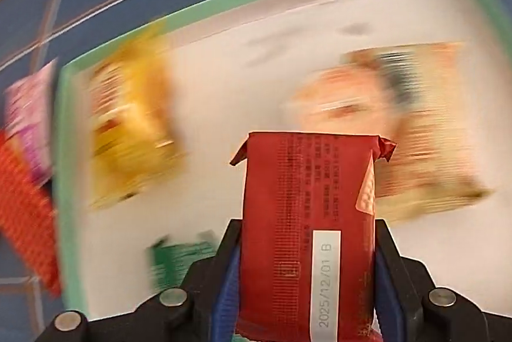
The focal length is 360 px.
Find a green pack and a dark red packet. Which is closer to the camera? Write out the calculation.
Green pack: pixel (170, 262), depth: about 16.6 cm
Dark red packet: pixel (307, 233), depth: about 9.8 cm
Comparison: 9.8 < 16.6
Closer: dark red packet
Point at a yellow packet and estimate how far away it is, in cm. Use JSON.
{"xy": [134, 142], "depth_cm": 17.4}
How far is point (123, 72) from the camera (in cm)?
18.4
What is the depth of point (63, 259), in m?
0.17
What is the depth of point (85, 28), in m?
0.27
